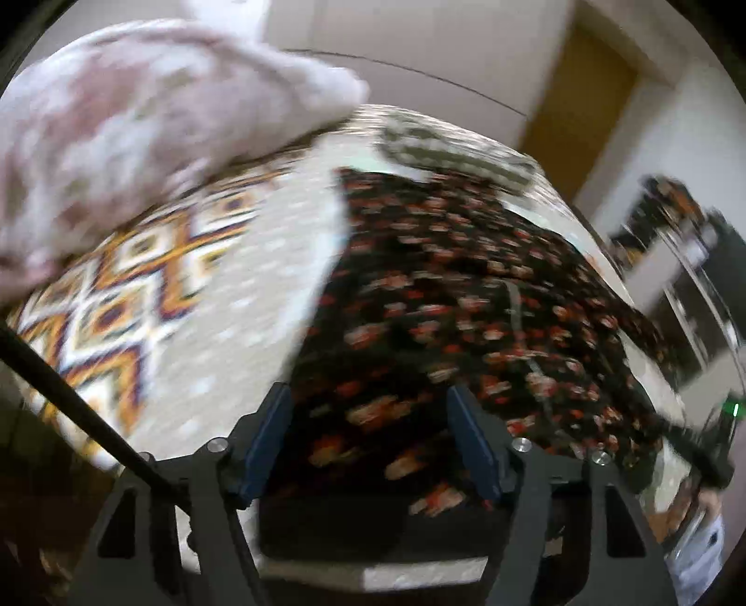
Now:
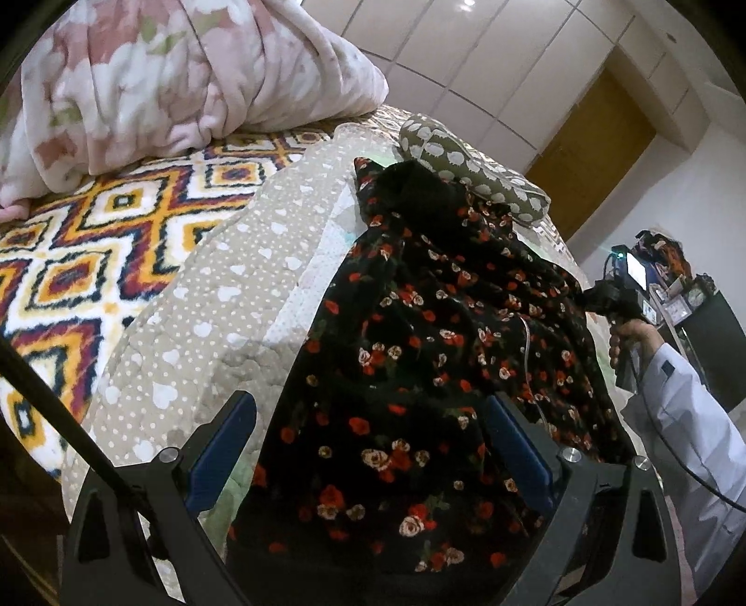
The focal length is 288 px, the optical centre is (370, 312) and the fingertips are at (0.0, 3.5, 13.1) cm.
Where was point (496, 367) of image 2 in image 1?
[482, 330]
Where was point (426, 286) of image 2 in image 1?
[407, 269]
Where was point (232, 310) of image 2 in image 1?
[248, 315]
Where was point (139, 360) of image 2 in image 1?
[179, 366]
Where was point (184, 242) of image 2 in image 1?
[203, 269]
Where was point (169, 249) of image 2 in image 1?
[192, 277]
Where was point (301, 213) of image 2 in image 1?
[294, 227]
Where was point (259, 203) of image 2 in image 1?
[258, 225]
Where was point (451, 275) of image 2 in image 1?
[431, 255]
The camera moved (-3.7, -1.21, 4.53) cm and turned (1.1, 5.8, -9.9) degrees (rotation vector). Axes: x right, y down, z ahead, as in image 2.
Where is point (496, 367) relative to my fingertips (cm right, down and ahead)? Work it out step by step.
In image 1: (482, 330)
Lens distortion: small
With the camera's turn undone = (482, 330) rotated by (-1.1, -5.8, 9.9) degrees = (445, 351)
Shift in x = 445 − 496 = -51 px
Pixels from centre = 445 − 370 = 75 px
Depth = (focal length × move right − pixels from centre × move ahead) / shift = (288 × (-3.7) − 75 × 4.53) / (-51) = (-1065.6 − 339.75) / (-51) = -1405.35 / (-51) = 27.6 cm
Right of the camera ≈ 13.1 cm
Down from the camera ≈ 5.7 cm
Offset = (right, down, depth) − fingertips = (13.1, 5.7, 27.6) − (0.0, 3.5, 13.1) = (13.1, 2.2, 14.5) cm
Between the fingers? no
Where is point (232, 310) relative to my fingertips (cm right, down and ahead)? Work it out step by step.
In image 1: (248, 315)
Lens distortion: small
With the camera's turn undone = (248, 315) rotated by (-1.1, -5.8, 9.9) degrees = (213, 296)
Shift in x = 213 − 232 = -19 px
Pixels from centre = 213 − 370 = -157 px
Depth = (focal length × move right − pixels from centre × move ahead) / shift = (288 × (-3.7) − (-157) × 4.53) / (-19) = (-1065.6 − (-711.21)) / (-19) = -354.39 / (-19) = 18.7 cm
Right of the camera ≈ -9.8 cm
Down from the camera ≈ -0.2 cm
Offset = (right, down, depth) − fingertips = (-9.8, -0.2, 18.7) − (0.0, 3.5, 13.1) = (-9.8, -3.7, 5.6) cm
Between the fingers? no
